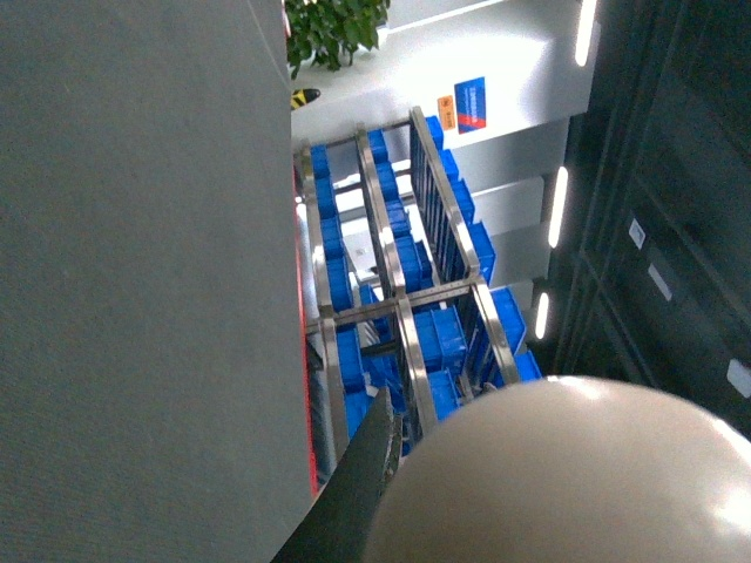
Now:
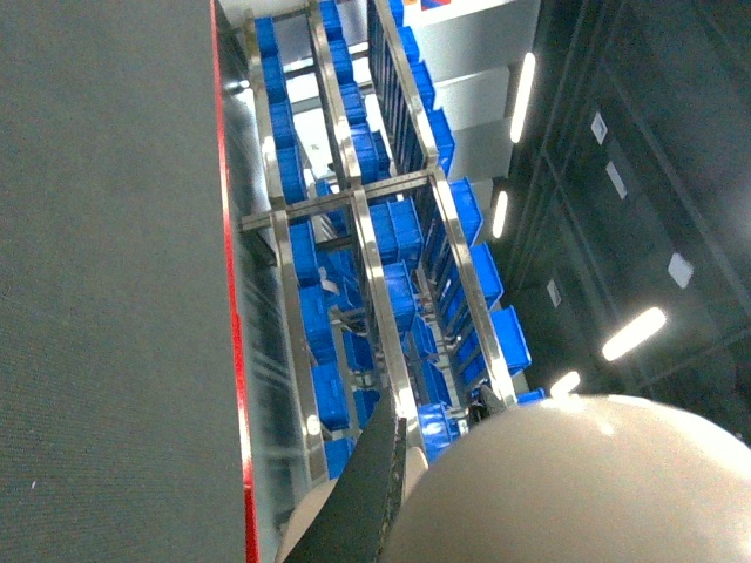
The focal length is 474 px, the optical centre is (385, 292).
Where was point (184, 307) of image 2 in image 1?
[275, 458]
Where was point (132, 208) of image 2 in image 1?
[242, 375]
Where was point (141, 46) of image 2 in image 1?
[248, 230]
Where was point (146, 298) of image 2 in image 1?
[251, 456]
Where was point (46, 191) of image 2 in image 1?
[194, 380]
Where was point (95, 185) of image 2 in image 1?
[221, 364]
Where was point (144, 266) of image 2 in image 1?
[250, 426]
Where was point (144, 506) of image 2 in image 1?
out of view
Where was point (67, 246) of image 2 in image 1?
[205, 424]
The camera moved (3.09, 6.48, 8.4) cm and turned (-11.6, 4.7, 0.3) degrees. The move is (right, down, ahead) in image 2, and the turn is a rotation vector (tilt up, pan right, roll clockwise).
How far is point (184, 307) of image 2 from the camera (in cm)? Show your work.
Same point in image 1: (275, 458)
Lens distortion: small
With the camera's turn undone = (275, 458) rotated by (11.6, -4.7, -0.3) degrees = (240, 359)
Disparity in x = 240 − 184 = 56 px
Pixels from centre = 240 − 385 = -145 px
Depth = (focal length × move right − pixels from centre × move ahead) ÷ disparity = (474 × 3.09 − (-145) × 8.4) ÷ 56 = (1464.66 − (-1218)) ÷ 56 = 2682.66 ÷ 56 = 47.9 cm
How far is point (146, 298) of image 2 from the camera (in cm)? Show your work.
Same point in image 1: (251, 456)
Lens distortion: small
With the camera's turn undone = (251, 456) rotated by (11.6, -4.7, -0.3) degrees = (216, 358)
Disparity in x = 216 − 146 = 70 px
Pixels from centre = 216 − 385 = -169 px
Depth = (focal length × move right − pixels from centre × move ahead) ÷ disparity = (474 × 3.09 − (-169) × 8.4) ÷ 70 = (1464.66 − (-1419.6)) ÷ 70 = 2884.26 ÷ 70 = 41.2 cm
